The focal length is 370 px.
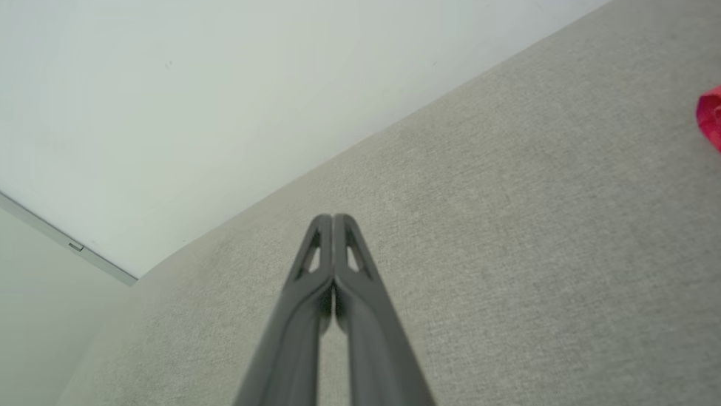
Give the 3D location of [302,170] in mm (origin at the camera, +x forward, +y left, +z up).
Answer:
(762, 123, 69)

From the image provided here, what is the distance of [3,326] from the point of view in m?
0.80

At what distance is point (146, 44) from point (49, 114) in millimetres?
310

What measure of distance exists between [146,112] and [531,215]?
72.5 centimetres

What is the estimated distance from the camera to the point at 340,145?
717 mm

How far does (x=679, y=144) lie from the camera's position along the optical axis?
0.23 m

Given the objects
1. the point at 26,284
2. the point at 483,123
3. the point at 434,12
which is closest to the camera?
the point at 483,123

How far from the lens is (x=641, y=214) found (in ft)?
0.70

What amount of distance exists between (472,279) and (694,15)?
0.28 meters

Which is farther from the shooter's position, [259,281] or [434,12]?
[434,12]

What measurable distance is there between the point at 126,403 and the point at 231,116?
0.51 meters

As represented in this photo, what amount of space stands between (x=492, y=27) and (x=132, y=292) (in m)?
0.81

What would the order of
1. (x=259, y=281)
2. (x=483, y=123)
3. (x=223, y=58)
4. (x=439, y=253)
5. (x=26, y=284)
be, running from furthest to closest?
(x=26, y=284) → (x=223, y=58) → (x=259, y=281) → (x=483, y=123) → (x=439, y=253)

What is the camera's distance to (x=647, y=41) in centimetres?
30.6

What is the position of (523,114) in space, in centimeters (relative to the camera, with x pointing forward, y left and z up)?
(32.8, -14.2, 7.8)

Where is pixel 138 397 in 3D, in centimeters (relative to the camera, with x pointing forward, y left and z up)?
(37.8, 24.7, -21.8)

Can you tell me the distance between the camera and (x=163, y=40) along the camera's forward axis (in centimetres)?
60.4

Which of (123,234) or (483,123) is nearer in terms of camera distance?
(483,123)

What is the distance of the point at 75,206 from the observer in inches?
34.51

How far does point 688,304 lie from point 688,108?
139 mm

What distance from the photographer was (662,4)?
334mm

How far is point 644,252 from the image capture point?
19.9cm

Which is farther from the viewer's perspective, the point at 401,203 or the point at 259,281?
the point at 259,281
